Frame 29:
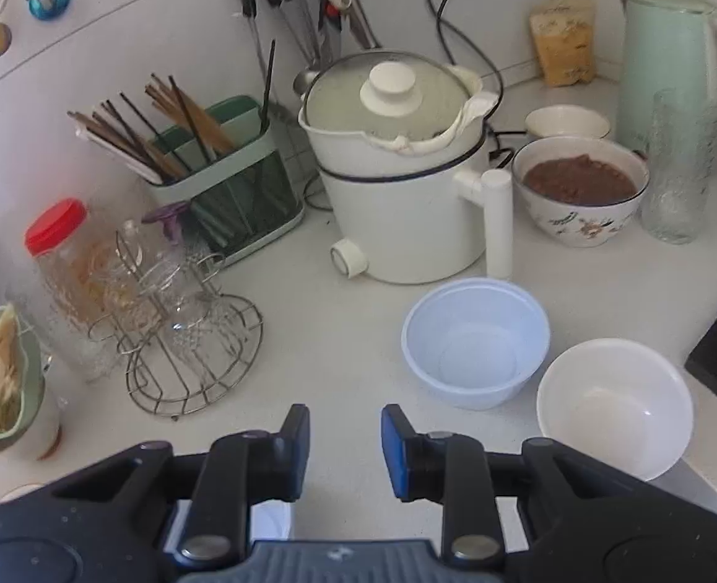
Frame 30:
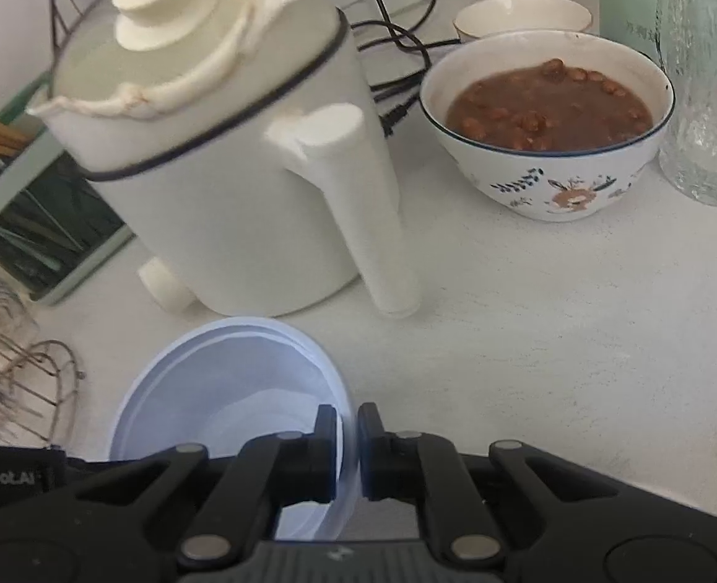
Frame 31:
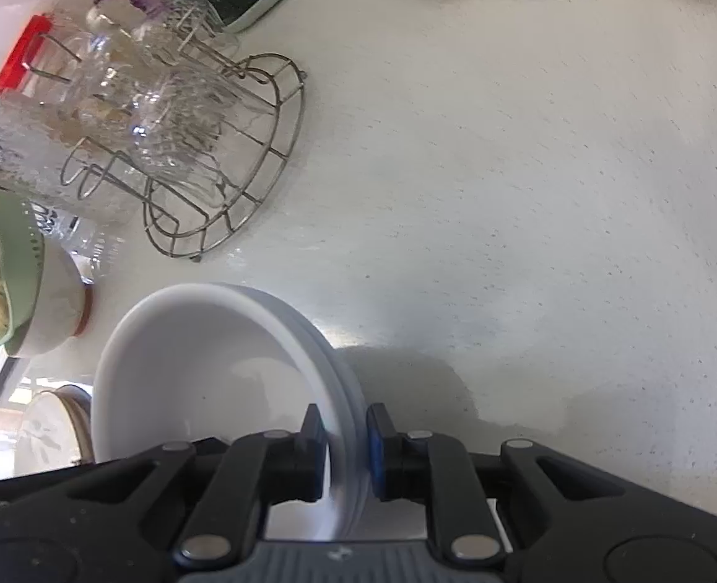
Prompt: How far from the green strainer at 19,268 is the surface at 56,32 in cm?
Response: Around 21.6 cm

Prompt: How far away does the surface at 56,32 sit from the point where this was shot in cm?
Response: Around 29.4 cm

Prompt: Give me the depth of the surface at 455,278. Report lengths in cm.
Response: Around 19.6 cm

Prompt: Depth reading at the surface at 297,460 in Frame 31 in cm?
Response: Around 9.5 cm

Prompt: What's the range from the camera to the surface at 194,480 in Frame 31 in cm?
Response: Around 8.3 cm

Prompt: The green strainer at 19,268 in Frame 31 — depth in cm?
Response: Around 28.4 cm

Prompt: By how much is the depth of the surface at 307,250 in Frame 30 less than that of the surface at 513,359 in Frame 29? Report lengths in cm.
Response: 13.5 cm

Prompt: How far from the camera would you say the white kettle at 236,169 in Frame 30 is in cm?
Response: Around 18.9 cm

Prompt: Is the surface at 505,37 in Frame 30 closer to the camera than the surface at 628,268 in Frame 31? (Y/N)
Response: N

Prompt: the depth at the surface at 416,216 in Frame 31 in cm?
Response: Around 21.4 cm

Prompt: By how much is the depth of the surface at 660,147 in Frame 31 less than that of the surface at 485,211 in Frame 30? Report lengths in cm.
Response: 12.4 cm

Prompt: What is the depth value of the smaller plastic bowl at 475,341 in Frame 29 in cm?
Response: Around 40.2 cm

